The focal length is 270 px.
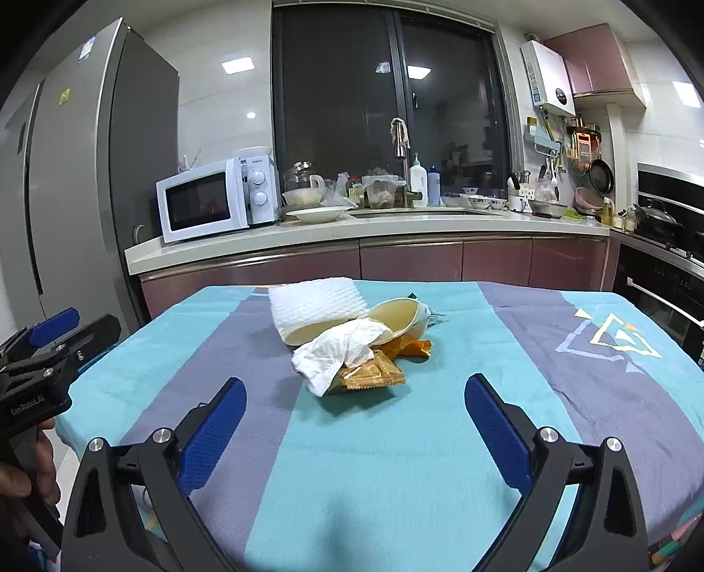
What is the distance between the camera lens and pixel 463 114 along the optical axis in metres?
1.308

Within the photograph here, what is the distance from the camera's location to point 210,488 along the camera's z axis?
14.3 cm

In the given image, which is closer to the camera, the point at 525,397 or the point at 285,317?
the point at 525,397

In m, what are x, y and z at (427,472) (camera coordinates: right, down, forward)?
(0.052, 0.118, 0.157)

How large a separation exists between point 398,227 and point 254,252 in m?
0.418

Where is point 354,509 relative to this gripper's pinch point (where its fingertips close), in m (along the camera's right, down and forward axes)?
(0.000, 0.095, 0.006)

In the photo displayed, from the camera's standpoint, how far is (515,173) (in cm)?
138.6

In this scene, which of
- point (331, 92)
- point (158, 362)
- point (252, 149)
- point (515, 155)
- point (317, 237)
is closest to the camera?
point (158, 362)

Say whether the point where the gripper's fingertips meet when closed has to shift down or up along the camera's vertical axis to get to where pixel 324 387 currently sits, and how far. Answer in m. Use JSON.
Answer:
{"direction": "down", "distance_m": 0.032}

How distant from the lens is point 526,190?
1.279m

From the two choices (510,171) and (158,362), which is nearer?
(158,362)

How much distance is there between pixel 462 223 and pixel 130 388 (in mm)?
913

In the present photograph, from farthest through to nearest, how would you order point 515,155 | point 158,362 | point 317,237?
point 515,155 > point 317,237 > point 158,362

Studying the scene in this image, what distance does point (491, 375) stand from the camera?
242 millimetres

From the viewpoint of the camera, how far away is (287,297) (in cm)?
32.6

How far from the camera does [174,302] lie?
2.334ft

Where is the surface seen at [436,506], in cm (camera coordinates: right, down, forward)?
(5.3, 12.9, 13.0)

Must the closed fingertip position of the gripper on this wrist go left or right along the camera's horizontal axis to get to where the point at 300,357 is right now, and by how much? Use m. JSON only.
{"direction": "left", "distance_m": 0.047}

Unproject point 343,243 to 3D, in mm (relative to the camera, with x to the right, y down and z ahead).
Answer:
(-26, -168, 750)

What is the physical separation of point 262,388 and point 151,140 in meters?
1.148

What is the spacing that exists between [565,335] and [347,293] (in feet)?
1.003

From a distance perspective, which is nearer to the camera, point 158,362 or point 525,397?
point 525,397

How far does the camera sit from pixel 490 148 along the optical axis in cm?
142.7

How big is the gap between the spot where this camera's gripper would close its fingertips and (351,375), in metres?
0.089

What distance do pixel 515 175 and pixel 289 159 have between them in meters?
1.381

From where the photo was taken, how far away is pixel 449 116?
1.299m

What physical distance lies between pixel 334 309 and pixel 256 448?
181mm
